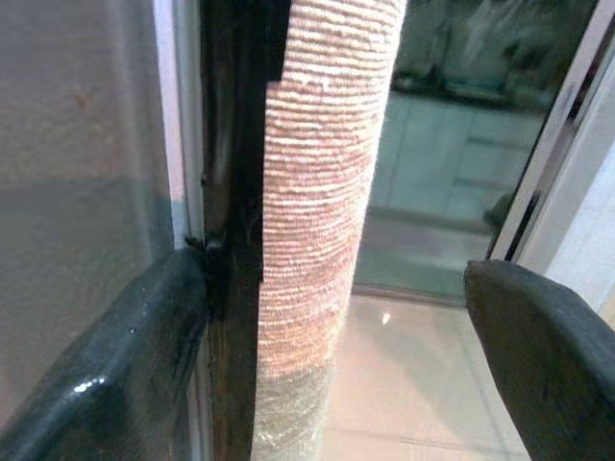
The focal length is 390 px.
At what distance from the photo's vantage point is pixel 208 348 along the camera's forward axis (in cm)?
9.5

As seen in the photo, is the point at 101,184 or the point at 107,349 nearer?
the point at 107,349

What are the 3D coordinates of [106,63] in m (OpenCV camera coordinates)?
(-0.037, -0.031, 0.071)

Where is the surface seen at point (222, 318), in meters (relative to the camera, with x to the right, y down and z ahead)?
(-0.020, 0.020, 0.088)

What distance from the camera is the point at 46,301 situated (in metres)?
0.101

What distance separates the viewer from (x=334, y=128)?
0.070 meters

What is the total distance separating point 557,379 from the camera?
0.063m

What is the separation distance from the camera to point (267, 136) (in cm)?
6.9

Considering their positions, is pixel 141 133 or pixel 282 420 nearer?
pixel 141 133

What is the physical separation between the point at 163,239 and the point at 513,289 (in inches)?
3.00

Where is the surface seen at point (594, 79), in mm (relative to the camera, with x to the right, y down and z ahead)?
(753, -405, 1032)

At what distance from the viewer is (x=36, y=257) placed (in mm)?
93

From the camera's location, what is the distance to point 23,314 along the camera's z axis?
0.104 meters

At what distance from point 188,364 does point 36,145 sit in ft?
0.178

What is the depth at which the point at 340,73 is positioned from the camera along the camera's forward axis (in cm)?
6.6

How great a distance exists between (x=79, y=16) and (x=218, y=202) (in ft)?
0.130

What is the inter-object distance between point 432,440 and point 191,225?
108.2 cm

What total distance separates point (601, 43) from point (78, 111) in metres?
1.294

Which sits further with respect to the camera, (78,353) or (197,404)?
(197,404)

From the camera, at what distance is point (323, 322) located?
0.099 m
